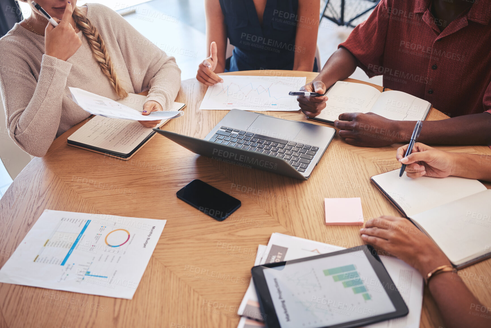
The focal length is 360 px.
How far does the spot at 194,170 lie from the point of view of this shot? About 75.4 cm from the camera.
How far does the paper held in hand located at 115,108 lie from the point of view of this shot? About 80.2 cm from the camera.
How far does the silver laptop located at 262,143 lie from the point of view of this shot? About 77.3 cm from the camera.
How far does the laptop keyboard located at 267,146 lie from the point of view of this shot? About 76.4 cm from the camera.
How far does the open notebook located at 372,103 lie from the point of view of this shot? About 89.7 cm from the camera.
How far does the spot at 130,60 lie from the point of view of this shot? About 107.1 cm from the camera.
